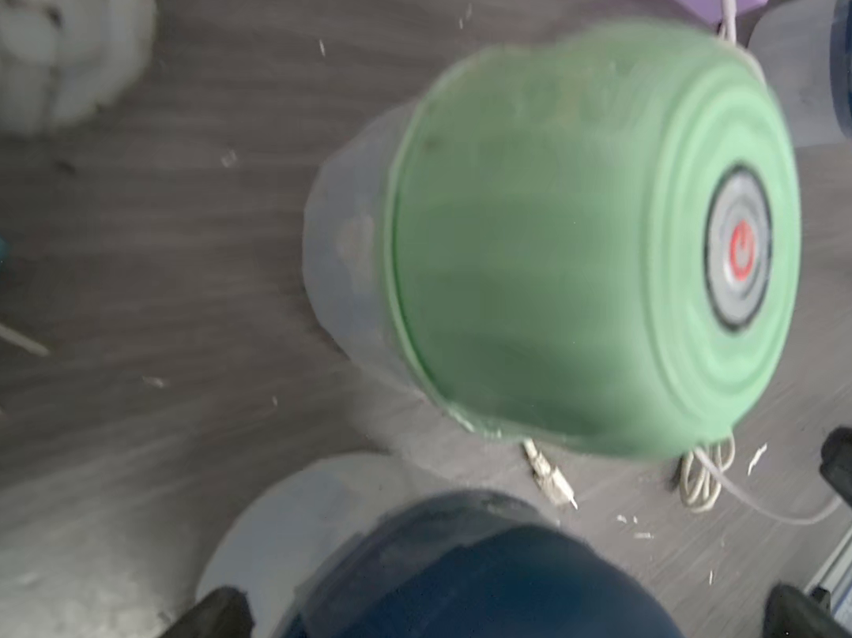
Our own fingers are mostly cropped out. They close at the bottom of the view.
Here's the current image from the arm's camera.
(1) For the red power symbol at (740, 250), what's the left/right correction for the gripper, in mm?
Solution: About 44 millimetres right.
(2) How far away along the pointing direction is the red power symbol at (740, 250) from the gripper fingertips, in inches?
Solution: 1.1 inches in the pointing direction.
